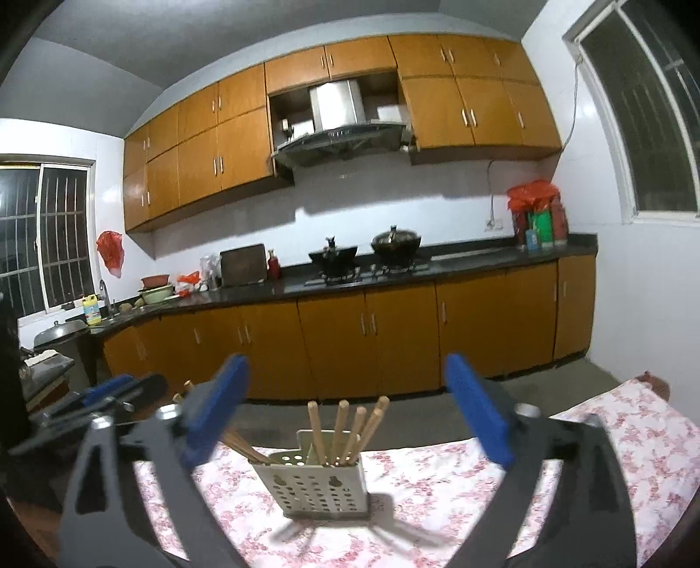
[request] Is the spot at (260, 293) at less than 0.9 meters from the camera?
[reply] Nope.
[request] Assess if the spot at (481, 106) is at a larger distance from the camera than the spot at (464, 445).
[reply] Yep.
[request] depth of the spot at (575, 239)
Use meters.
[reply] 1.41 meters.
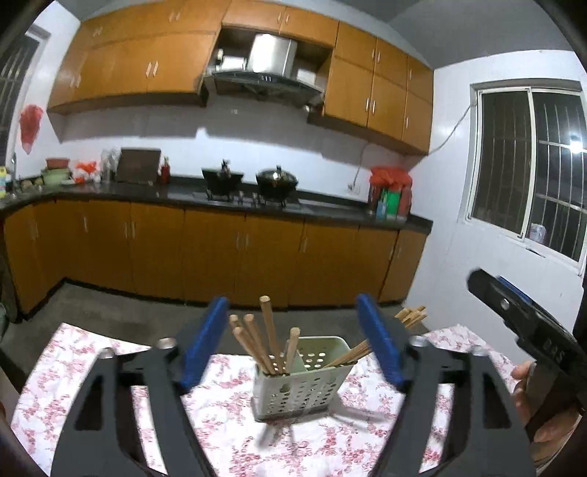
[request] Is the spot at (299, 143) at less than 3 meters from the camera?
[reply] Yep.
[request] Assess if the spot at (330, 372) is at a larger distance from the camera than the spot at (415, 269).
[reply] Nope.
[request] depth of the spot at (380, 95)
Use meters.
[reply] 1.53 meters.
